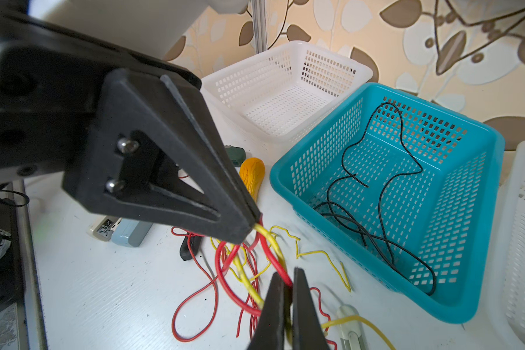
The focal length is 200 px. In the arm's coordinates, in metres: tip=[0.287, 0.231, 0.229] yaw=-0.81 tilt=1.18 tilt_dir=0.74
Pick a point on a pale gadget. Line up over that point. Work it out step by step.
Pale gadget: at (104, 227)
Going straight down, the gripper lands at: (277, 326)
Error right in the image: about -0.275 m
Error up in the image: about 0.117 m
Image right, in the arm's axes = (cos(yaw), sin(yaw)) = (cos(-0.81), sin(-0.81)) = (0.689, -0.724)
Image up, in the arm's axes = (-sin(yaw), cos(yaw)) = (0.724, 0.689)
Move = error right * image right + error up * image up = -0.275 * (0.689, -0.724) + 0.117 * (0.724, 0.689) = (-0.105, 0.280) m
Goal = tip + move = (0.287, 0.231) + (-0.105, 0.280) = (0.182, 0.511) m
Length of the move = sqrt((-0.105)^2 + 0.280^2) = 0.299 m
Lined up already (within 0.02 m)? 0.299 >= 0.02, so no
